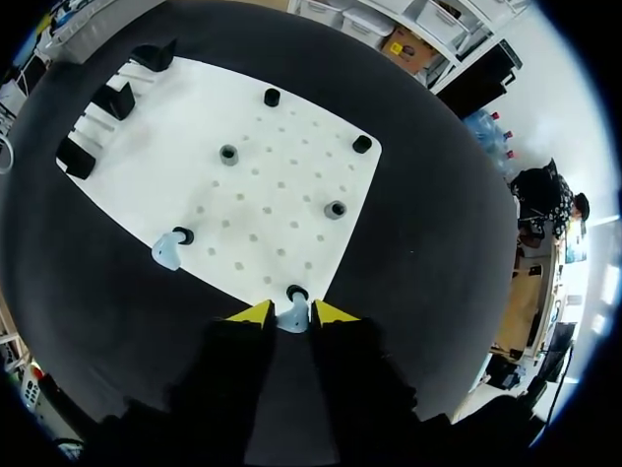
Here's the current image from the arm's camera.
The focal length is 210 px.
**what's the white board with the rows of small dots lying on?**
a dark round surface

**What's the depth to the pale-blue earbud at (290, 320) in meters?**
about 0.093m

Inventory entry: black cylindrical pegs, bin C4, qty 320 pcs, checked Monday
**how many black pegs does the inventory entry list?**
320 pcs

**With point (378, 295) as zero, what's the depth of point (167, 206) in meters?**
about -0.043m

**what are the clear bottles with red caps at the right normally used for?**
holding drinking water

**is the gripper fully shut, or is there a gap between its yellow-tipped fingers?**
open, with a gap

